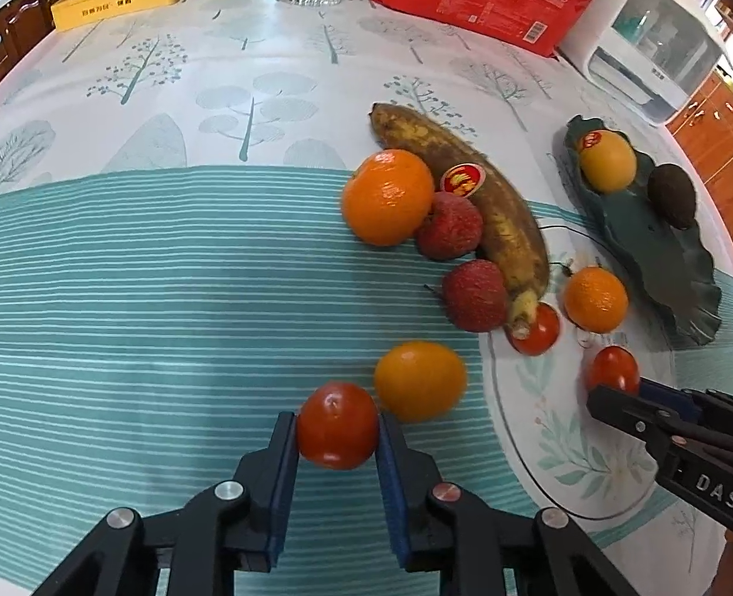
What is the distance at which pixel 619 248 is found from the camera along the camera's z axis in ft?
0.68

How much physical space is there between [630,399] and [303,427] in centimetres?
15.2

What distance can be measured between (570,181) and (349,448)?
11.09 inches

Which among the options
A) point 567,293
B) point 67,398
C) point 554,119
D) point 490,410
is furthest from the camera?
point 554,119

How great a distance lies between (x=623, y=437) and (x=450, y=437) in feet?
0.43

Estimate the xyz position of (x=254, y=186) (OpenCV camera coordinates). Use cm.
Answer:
(-5.8, -6.1, 18.1)

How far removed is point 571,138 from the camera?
252mm

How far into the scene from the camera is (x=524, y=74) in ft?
1.14

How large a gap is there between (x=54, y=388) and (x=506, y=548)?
17.9cm

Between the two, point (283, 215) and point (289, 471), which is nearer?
point (289, 471)

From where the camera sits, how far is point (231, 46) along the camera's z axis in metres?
0.24

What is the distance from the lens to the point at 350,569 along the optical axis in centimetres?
11.6

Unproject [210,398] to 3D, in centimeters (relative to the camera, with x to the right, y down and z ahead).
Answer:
(-6.3, 4.0, 13.2)

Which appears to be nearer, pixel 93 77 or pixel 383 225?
pixel 383 225

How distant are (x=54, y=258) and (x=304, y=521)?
0.18m

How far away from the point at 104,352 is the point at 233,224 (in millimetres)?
88

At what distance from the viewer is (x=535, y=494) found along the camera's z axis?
0.482 feet

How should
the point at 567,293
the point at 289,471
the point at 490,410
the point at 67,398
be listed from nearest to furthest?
the point at 289,471
the point at 67,398
the point at 490,410
the point at 567,293

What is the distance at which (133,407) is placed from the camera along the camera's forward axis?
121 millimetres

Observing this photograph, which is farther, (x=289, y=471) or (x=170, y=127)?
(x=170, y=127)

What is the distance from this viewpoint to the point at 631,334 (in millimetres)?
209

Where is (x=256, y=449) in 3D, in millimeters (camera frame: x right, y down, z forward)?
(-43, 59, 128)

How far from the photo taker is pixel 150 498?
108 millimetres
